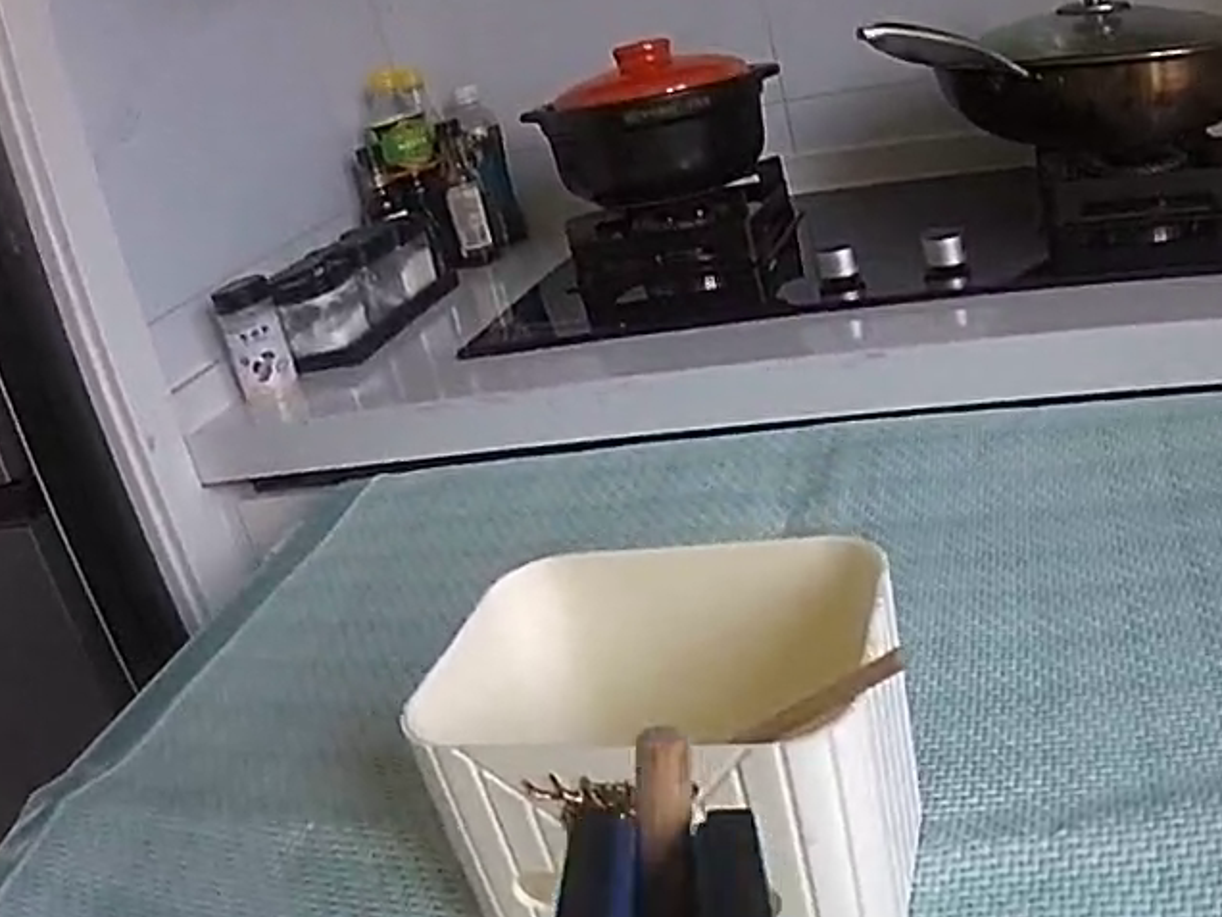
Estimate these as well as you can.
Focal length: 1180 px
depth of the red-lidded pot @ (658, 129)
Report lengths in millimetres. 1028 millimetres
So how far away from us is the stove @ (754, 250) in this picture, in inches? 41.8 inches
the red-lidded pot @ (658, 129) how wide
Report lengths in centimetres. 20.5 centimetres
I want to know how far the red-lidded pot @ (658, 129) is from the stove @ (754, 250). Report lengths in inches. 5.6 inches
